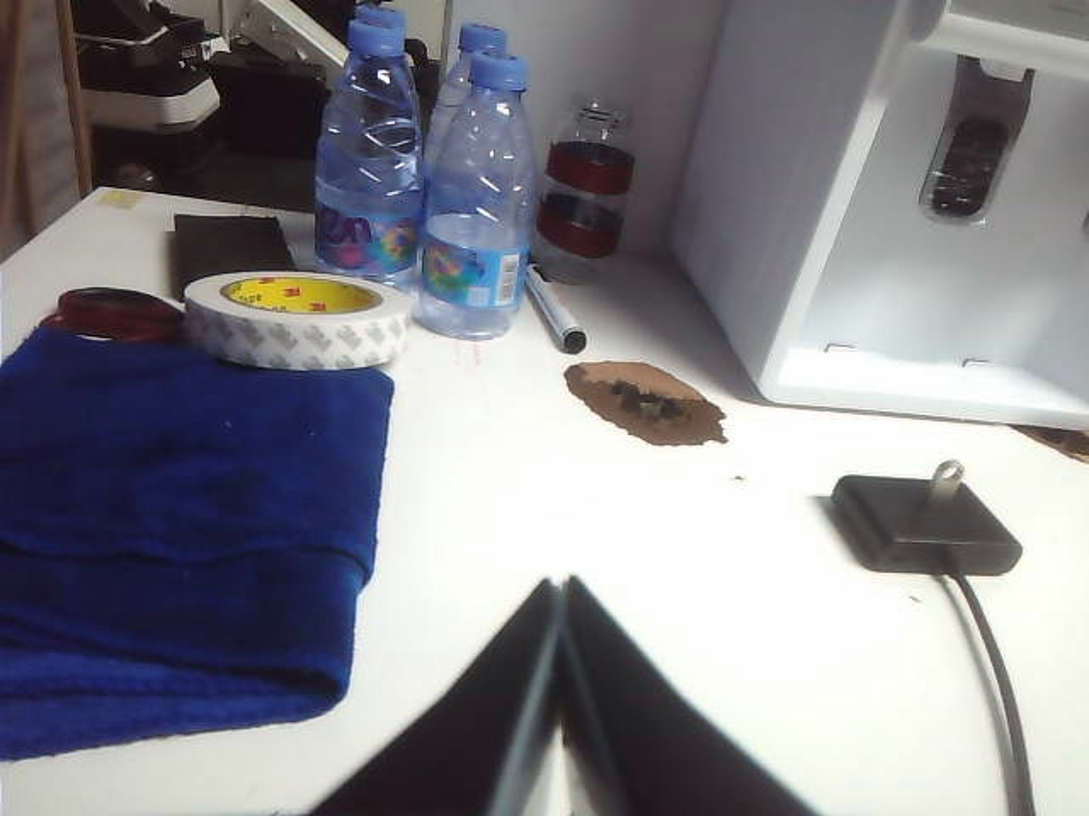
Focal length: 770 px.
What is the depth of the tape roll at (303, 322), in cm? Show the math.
Actual span ≈ 11.0 cm
Edges: (186, 321), (407, 321)
Span in the image = 407 − 186 = 221 px
Depth = focal length × actual span ÷ span in the image = 770 × 11.0 ÷ 221 = 38.3 cm
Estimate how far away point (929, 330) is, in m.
0.51
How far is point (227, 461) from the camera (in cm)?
30.9
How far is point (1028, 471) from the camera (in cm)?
46.7
